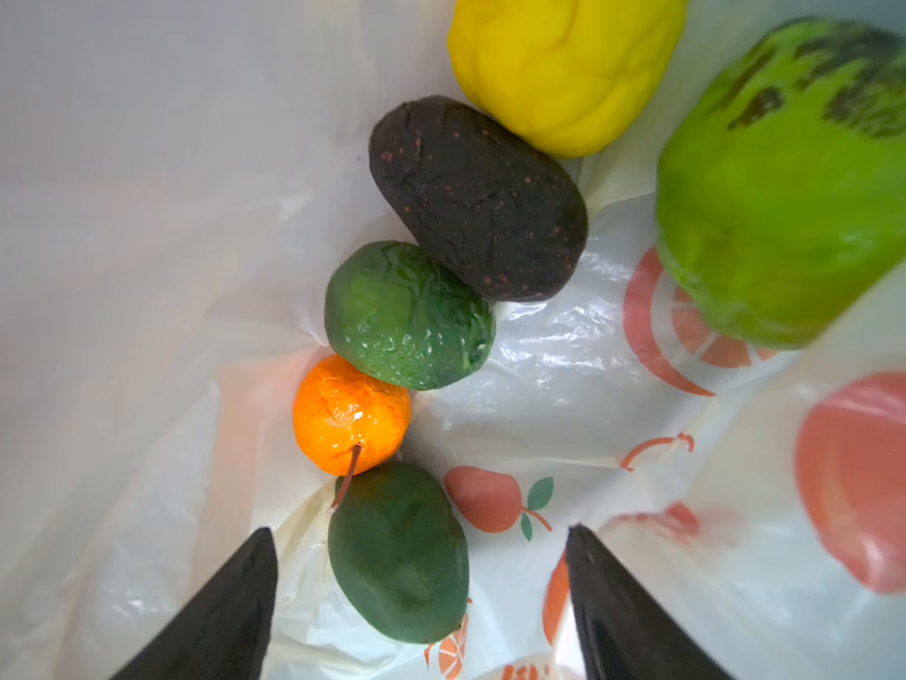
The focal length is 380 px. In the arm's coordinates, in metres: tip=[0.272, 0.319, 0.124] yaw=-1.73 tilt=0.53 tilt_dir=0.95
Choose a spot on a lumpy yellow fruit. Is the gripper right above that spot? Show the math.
Lumpy yellow fruit: pixel (565, 64)
Going straight down, the gripper lands at: (523, 388)
Offset right in the picture ≈ 0.017 m
Offset up in the picture ≈ 0.112 m
Picture right, in the arm's axes = (cos(yaw), sin(yaw)) = (cos(-1.73), sin(-1.73)) = (-0.159, -0.987)
Picture up, in the arm's axes = (-sin(yaw), cos(yaw)) = (0.987, -0.159)
Move = offset right × picture right + offset up × picture up = 0.017 × (-0.159, -0.987) + 0.112 × (0.987, -0.159) = (0.108, -0.035) m
Target = tip + move = (0.272, 0.319) + (0.108, -0.035) = (0.380, 0.284) m
Distance to move = √(0.108² + (-0.035)²) = 0.114 m
Lined up (within 0.02 m)? 0.114 ≥ 0.02, so no
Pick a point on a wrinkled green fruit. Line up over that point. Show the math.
Wrinkled green fruit: pixel (406, 315)
Going straight down, the gripper lands at: (523, 388)
Offset right in the picture ≈ -0.035 m
Offset up in the picture ≈ 0.041 m
Picture right, in the arm's axes = (cos(yaw), sin(yaw)) = (cos(-1.73), sin(-1.73)) = (-0.159, -0.987)
Picture up, in the arm's axes = (-sin(yaw), cos(yaw)) = (0.987, -0.159)
Move = offset right × picture right + offset up × picture up = -0.035 × (-0.159, -0.987) + 0.041 × (0.987, -0.159) = (0.046, 0.028) m
Target = tip + move = (0.272, 0.319) + (0.046, 0.028) = (0.318, 0.347) m
Distance to move = √(0.046² + 0.028²) = 0.054 m
Lined up to begin with (within 0.02 m)? 0.054 ≥ 0.02, so no
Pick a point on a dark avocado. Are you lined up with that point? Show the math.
Dark avocado: pixel (477, 200)
Going straight down, the gripper lands at: (523, 388)
Offset right in the picture ≈ -0.007 m
Offset up in the picture ≈ 0.080 m
Picture right, in the arm's axes = (cos(yaw), sin(yaw)) = (cos(-1.73), sin(-1.73)) = (-0.159, -0.987)
Picture up, in the arm's axes = (-sin(yaw), cos(yaw)) = (0.987, -0.159)
Move = offset right × picture right + offset up × picture up = -0.007 × (-0.159, -0.987) + 0.080 × (0.987, -0.159) = (0.080, -0.006) m
Target = tip + move = (0.272, 0.319) + (0.080, -0.006) = (0.352, 0.313) m
Distance to move = √(0.080² + (-0.006)²) = 0.080 m
Lined up (within 0.02 m)? 0.080 ≥ 0.02, so no
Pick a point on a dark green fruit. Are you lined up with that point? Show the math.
Dark green fruit: pixel (398, 553)
Going straight down, the gripper lands at: (523, 388)
Offset right in the picture ≈ -0.040 m
Offset up in the picture ≈ -0.063 m
Picture right, in the arm's axes = (cos(yaw), sin(yaw)) = (cos(-1.73), sin(-1.73)) = (-0.159, -0.987)
Picture up, in the arm's axes = (-sin(yaw), cos(yaw)) = (0.987, -0.159)
Move = offset right × picture right + offset up × picture up = -0.040 × (-0.159, -0.987) + (-0.063) × (0.987, -0.159) = (-0.056, 0.049) m
Target = tip + move = (0.272, 0.319) + (-0.056, 0.049) = (0.216, 0.368) m
Distance to move = √((-0.056)² + 0.049²) = 0.074 m
Lined up (within 0.02 m)? 0.074 ≥ 0.02, so no
